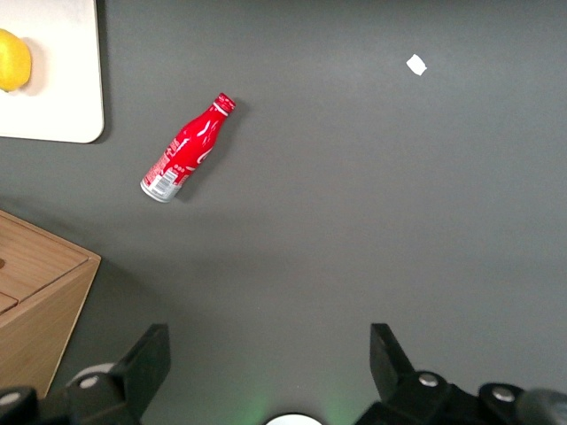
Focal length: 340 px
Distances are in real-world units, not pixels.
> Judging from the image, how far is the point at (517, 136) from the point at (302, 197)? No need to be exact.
35 centimetres
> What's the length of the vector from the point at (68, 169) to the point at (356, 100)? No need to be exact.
47 centimetres
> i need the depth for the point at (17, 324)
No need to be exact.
43 centimetres
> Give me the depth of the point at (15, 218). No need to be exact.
57 centimetres
